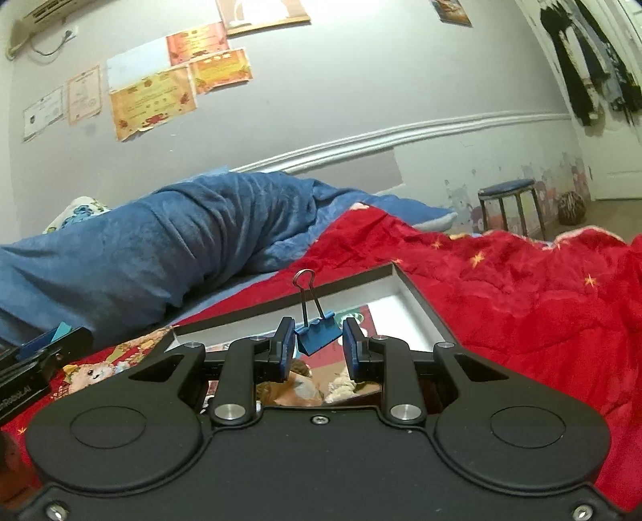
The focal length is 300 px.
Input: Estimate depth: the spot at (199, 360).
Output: 82 millimetres
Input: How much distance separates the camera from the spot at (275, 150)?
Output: 1198 millimetres
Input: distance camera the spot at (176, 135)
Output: 1082 millimetres
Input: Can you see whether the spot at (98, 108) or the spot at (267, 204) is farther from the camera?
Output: the spot at (98, 108)
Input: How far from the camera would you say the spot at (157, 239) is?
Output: 573 millimetres
